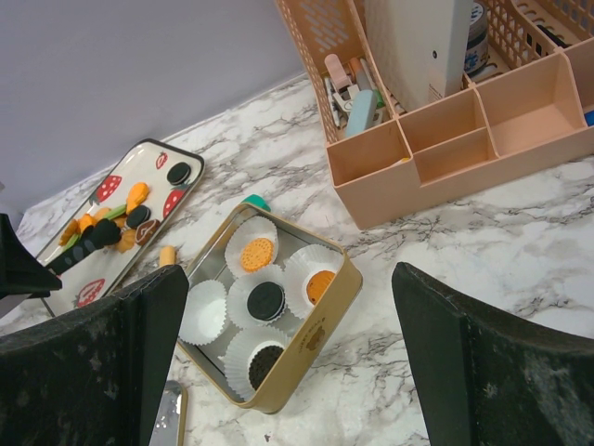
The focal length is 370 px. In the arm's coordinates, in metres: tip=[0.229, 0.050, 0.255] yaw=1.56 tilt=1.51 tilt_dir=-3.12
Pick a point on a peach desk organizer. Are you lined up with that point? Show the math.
Peach desk organizer: pixel (514, 124)
Spot straight below the gripper: (408, 391)
Error right in the picture ≈ 0.167 m
Error up in the picture ≈ 0.250 m
Picture right, in the arm's axes = (cos(yaw), sin(yaw)) = (cos(1.56), sin(1.56)) = (0.011, 1.000)
Picture up, in the arm's axes = (-sin(yaw), cos(yaw)) = (-1.000, 0.011)
Move = error right × picture right + error up × picture up = 0.167 × (0.011, 1.000) + 0.250 × (-1.000, 0.011) = (-0.248, 0.170) m
New position = tip + move = (0.229, 0.050) + (-0.248, 0.170) = (-0.019, 0.220) m
Length of the move = √((-0.248)² + 0.170²) = 0.301 m
Lined up (within 0.02 m)? 0.301 ≥ 0.02, so no
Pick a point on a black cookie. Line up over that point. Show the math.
Black cookie: pixel (266, 357)
Spot straight below the gripper: (408, 391)
Error right in the picture ≈ -0.139 m
Error up in the picture ≈ 0.045 m
Picture right, in the arm's axes = (cos(yaw), sin(yaw)) = (cos(1.56), sin(1.56)) = (0.011, 1.000)
Picture up, in the arm's axes = (-sin(yaw), cos(yaw)) = (-1.000, 0.011)
Move = error right × picture right + error up × picture up = -0.139 × (0.011, 1.000) + 0.045 × (-1.000, 0.011) = (-0.047, -0.139) m
New position = tip + move = (0.229, 0.050) + (-0.047, -0.139) = (0.182, -0.089) m
Length of the move = √((-0.047)² + (-0.139)²) = 0.147 m
Already lined up (within 0.02 m)? 0.147 ≥ 0.02, so no
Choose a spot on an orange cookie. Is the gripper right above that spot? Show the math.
Orange cookie: pixel (256, 255)
Spot straight below the gripper: (408, 391)
Error right in the picture ≈ -0.156 m
Error up in the picture ≈ 0.171 m
Picture right, in the arm's axes = (cos(yaw), sin(yaw)) = (cos(1.56), sin(1.56)) = (0.011, 1.000)
Picture up, in the arm's axes = (-sin(yaw), cos(yaw)) = (-1.000, 0.011)
Move = error right × picture right + error up × picture up = -0.156 × (0.011, 1.000) + 0.171 × (-1.000, 0.011) = (-0.173, -0.154) m
New position = tip + move = (0.229, 0.050) + (-0.173, -0.154) = (0.056, -0.104) m
Length of the move = √((-0.173)² + (-0.154)²) = 0.232 m
Lined up (within 0.02 m)? 0.232 ≥ 0.02, so no
